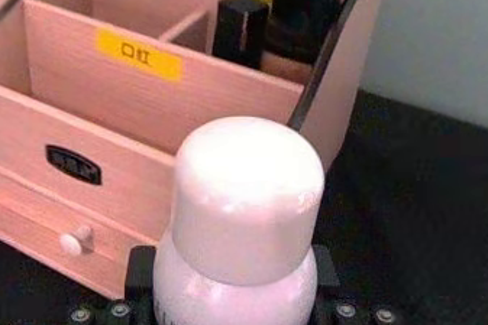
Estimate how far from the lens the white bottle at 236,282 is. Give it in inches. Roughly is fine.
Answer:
5 inches
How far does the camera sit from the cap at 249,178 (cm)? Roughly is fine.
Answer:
12 centimeters
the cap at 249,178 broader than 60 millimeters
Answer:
No
